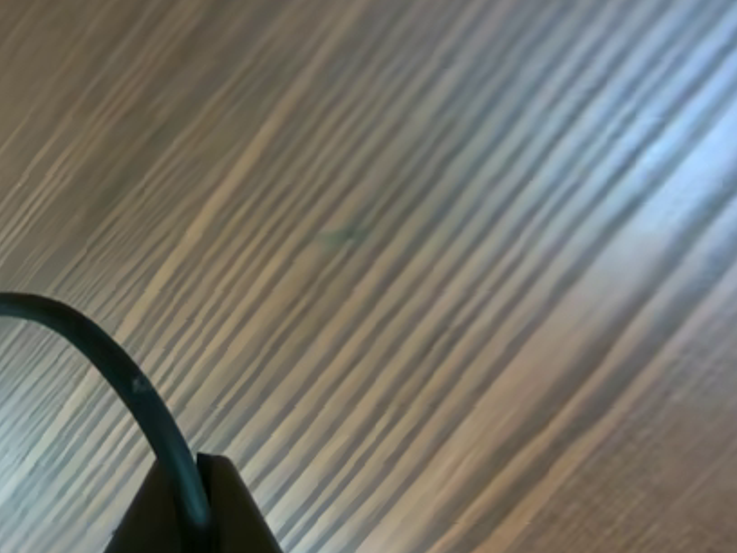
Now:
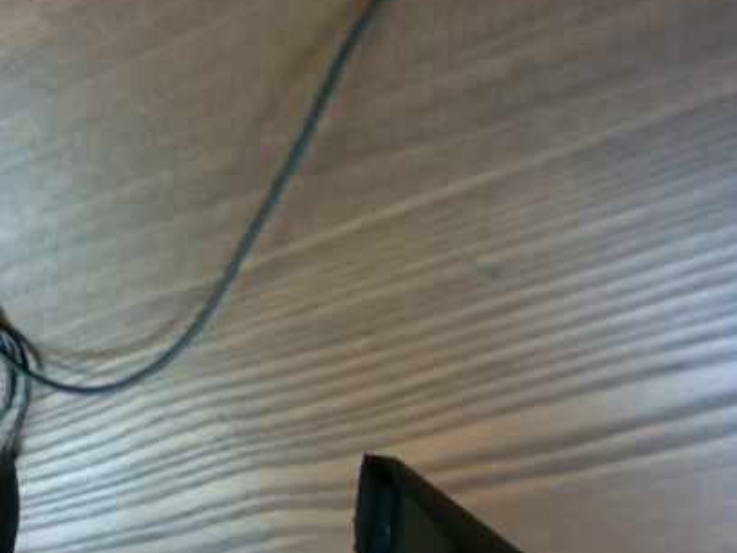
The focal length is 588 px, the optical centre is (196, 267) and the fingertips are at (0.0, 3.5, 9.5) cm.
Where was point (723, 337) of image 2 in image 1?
[647, 146]
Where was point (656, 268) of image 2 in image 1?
[523, 114]
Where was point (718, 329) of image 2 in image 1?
[636, 141]
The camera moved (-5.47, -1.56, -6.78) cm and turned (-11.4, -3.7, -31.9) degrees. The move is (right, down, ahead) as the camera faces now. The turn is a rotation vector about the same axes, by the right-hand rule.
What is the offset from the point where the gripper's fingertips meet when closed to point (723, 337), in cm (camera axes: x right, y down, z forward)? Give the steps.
In image 1: (647, 146)
Lens distortion: small
Without the rotation = (647, 146) rotated by (11.4, 3.7, 31.9) degrees = (746, 309)
Parallax in y = 309 - 337 = -28 px
Pixels from centre = 309 - 267 = 42 px
Depth = (focal length * move down - pixels from centre * move ahead) / parallax = (588 * (-1.56) - 42 * (-6.78)) / (-28) = (-917.28 - (-284.76)) / (-28) = -632.52 / (-28) = 22.6 cm
Right of the camera ~ 20.5 cm
Down from the camera ~ 2.7 cm
From the fingertips = (right, down, depth) - fingertips = (20.5, 2.7, 22.6) - (0.0, 3.5, 9.5) = (20.5, -0.8, 13.1) cm
Would closing now pinch that exact spot? no
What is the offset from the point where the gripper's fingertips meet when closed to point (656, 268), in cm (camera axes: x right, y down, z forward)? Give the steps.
In image 1: (523, 114)
Lens distortion: small
Without the rotation = (523, 114) rotated by (11.4, 3.7, 31.9) degrees = (656, 209)
Parallax in y = 209 - 268 = -59 px
Pixels from centre = 209 - 267 = -58 px
Depth = (focal length * move down - pixels from centre * move ahead) / parallax = (588 * (-1.56) - (-58) * (-6.78)) / (-59) = (-917.28 - 393.24) / (-59) = -1310.52 / (-59) = 22.2 cm
Right of the camera ~ 17.6 cm
Down from the camera ~ 0.0 cm
From the fingertips = (right, down, depth) - fingertips = (17.6, 0.0, 22.2) - (0.0, 3.5, 9.5) = (17.6, -3.5, 12.7) cm
Would closing now pinch that exact spot? no
